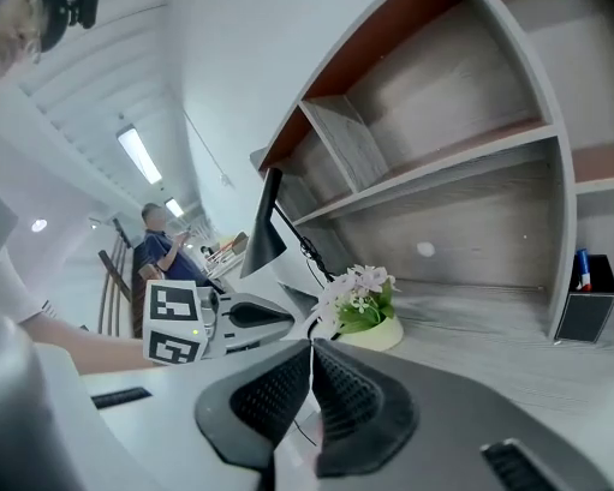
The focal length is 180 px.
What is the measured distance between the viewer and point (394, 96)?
277mm

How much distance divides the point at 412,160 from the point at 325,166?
0.26 metres

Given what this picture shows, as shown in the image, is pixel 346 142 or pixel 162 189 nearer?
pixel 346 142

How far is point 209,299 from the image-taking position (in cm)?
21.7

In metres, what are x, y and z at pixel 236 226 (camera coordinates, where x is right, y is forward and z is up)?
(-0.881, 2.188, 0.242)

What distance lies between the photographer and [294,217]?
0.60 metres

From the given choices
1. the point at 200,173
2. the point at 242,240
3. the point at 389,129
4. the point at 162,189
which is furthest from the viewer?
the point at 162,189

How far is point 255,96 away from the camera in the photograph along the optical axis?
607mm

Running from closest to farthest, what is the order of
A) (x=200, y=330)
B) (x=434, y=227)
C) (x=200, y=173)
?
(x=200, y=330), (x=434, y=227), (x=200, y=173)

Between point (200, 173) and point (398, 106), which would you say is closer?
point (398, 106)

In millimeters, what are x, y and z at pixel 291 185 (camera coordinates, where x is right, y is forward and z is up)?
(-54, 604, 205)

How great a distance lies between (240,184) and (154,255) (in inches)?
36.75

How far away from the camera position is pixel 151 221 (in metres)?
1.35

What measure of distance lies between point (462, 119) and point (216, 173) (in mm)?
1841

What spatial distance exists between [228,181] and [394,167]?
4.777 ft

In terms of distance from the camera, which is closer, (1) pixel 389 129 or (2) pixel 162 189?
(1) pixel 389 129

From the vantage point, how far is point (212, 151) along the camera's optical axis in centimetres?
137.5

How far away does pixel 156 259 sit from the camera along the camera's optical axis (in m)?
1.28

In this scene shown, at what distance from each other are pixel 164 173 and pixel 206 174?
1.42 metres

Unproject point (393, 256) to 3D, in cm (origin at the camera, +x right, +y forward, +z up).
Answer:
(27.6, 54.3, -3.3)

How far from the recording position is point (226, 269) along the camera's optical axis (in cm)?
121.3

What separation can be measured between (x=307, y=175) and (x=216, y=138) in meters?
0.99

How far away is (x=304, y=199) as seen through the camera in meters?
0.62
